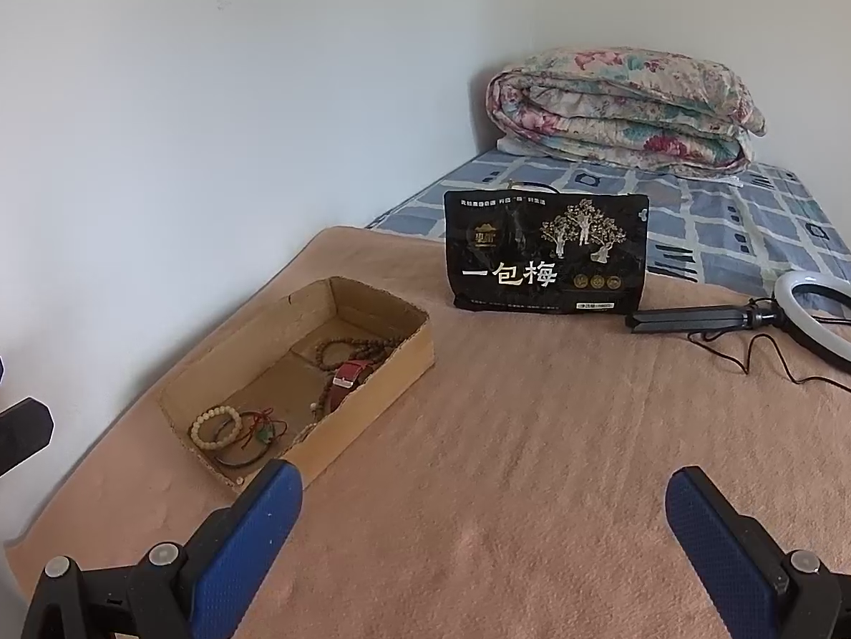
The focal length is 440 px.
[request] How much length does the black snack bag have? Roughly is fine.
[reply] 9 inches.
[request] What's the range from the camera to the black snack bag? Roughly is fine.
[reply] 20 inches.
[request] Kindly provide the distance between the black snack bag at column 533, row 252 and the cardboard box at column 259, row 368. Roughly is fine.
[reply] 14 inches.
